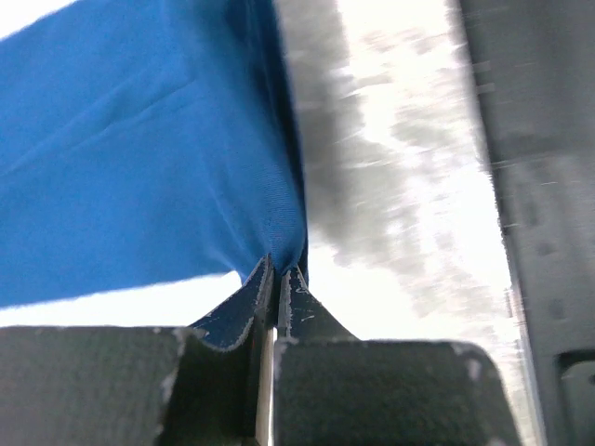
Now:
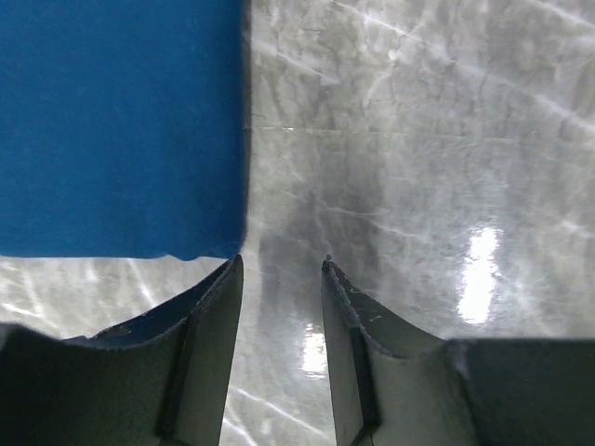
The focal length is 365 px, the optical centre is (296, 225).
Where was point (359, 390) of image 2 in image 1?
on the gripper
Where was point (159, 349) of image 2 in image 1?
on the gripper
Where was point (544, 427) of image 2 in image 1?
on the gripper
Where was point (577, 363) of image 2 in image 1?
on the gripper
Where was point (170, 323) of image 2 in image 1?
on the gripper
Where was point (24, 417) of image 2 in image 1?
on the gripper
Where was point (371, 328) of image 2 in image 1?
on the gripper
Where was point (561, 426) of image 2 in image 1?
on the gripper
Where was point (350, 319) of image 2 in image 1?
on the gripper
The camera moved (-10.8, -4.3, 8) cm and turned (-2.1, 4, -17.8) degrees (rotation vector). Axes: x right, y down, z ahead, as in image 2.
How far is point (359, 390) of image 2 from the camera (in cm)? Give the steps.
Match in image 1: it moves with the camera, so can't triangulate
Depth by eye ≈ 6.3 cm
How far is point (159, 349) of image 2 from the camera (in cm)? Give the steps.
Match in image 1: it moves with the camera, so can't triangulate
Depth by eye ≈ 6.2 cm
